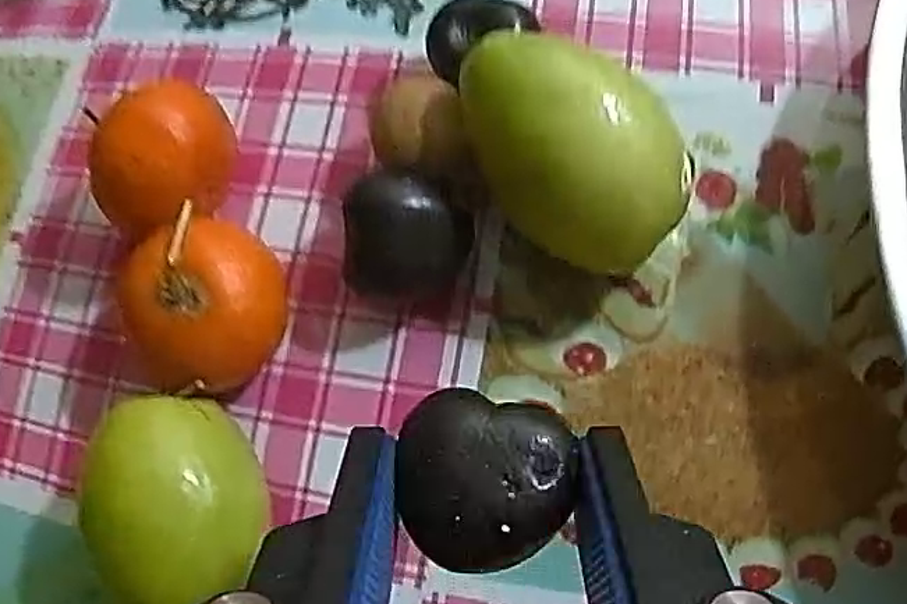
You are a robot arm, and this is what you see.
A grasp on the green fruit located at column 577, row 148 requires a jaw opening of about 2.1 inches.
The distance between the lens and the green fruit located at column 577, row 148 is 6.1 inches.
